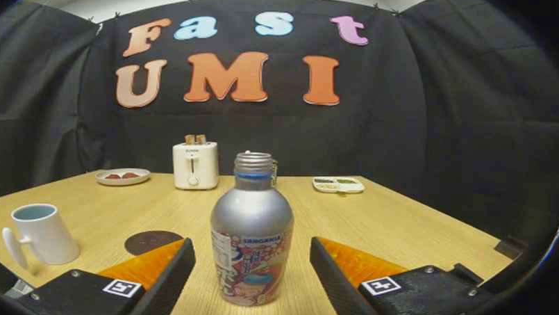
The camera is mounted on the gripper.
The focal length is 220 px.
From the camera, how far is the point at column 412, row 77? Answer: It's 91.0 cm away.
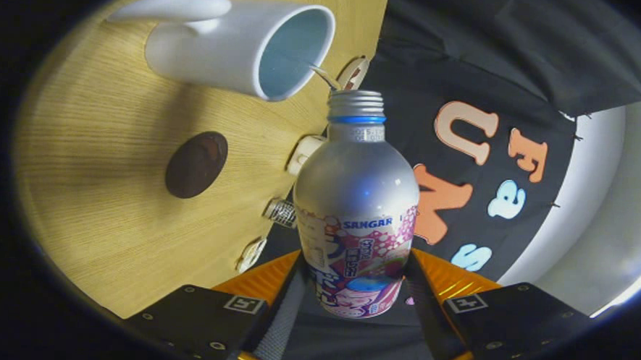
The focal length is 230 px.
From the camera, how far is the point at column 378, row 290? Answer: It's 12.3 cm away.
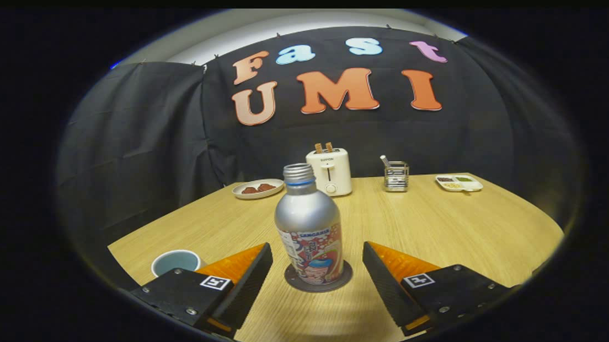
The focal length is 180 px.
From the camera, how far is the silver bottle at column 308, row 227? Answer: It's 16.7 cm away.
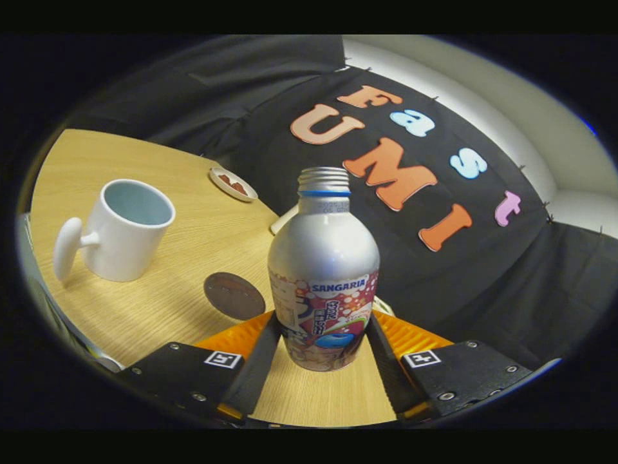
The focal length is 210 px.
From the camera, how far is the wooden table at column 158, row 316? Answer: It's 15.7 cm away.
